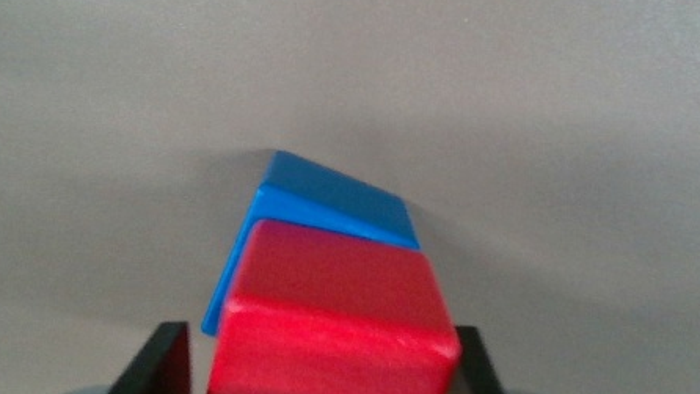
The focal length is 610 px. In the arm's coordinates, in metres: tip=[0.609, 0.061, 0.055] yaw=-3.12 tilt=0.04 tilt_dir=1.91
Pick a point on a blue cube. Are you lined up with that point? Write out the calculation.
Blue cube: pixel (327, 211)
Where the gripper would land: (323, 353)
Offset right in the picture ≈ 0.001 m
Offset up in the picture ≈ 0.035 m
Picture right, in the arm's axes = (cos(yaw), sin(yaw)) = (cos(-3.12), sin(-3.12)) = (-1.000, -0.022)
Picture up, in the arm's axes = (-sin(yaw), cos(yaw)) = (0.022, -1.000)
Move = offset right * picture right + offset up * picture up = 0.001 * (-1.000, -0.022) + 0.035 * (0.022, -1.000) = (0.000, -0.035) m
Target = tip + move = (0.609, 0.061) + (0.000, -0.035) = (0.609, 0.026) m
Length of the move = sqrt(0.000^2 + (-0.035)^2) = 0.035 m
Lined up (within 0.02 m)? 0.035 >= 0.02, so no
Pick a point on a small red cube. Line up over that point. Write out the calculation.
Small red cube: pixel (324, 380)
Where the gripper would land: (323, 353)
Offset right in the picture ≈ 0.002 m
Offset up in the picture ≈ 0.013 m, ignoring height (the point only appears below the landing spot because of the viewpoint)
Picture right, in the arm's axes = (cos(yaw), sin(yaw)) = (cos(-3.12), sin(-3.12)) = (-1.000, -0.022)
Picture up, in the arm's axes = (-sin(yaw), cos(yaw)) = (0.022, -1.000)
Move = offset right * picture right + offset up * picture up = 0.002 * (-1.000, -0.022) + 0.013 * (0.022, -1.000) = (-0.002, -0.013) m
Target = tip + move = (0.609, 0.061) + (-0.002, -0.013) = (0.607, 0.048) m
Length of the move = sqrt((-0.002)^2 + (-0.013)^2) = 0.013 m
Already lined up (within 0.02 m)? 0.013 < 0.02, so yes
